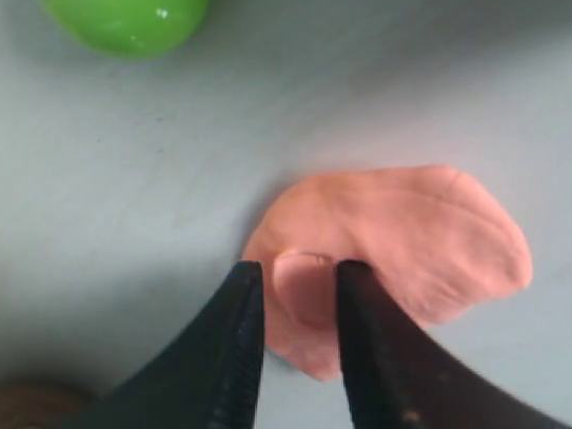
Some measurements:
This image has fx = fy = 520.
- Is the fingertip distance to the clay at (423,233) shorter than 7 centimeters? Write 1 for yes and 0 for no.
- 1
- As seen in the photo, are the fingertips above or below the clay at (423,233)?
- below
